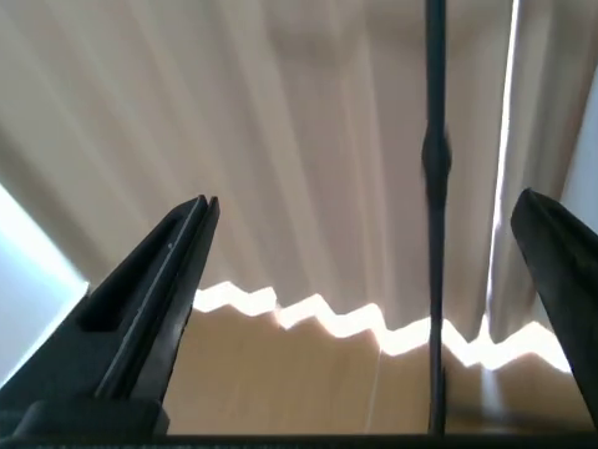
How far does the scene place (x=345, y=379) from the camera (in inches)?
47.86

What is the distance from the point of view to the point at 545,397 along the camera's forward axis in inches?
39.36

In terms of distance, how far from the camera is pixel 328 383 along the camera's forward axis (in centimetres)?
122.5

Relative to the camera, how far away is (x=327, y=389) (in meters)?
1.21

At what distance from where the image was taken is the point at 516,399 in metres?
1.02

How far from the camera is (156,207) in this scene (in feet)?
3.91

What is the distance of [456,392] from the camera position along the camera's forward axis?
1.07 meters
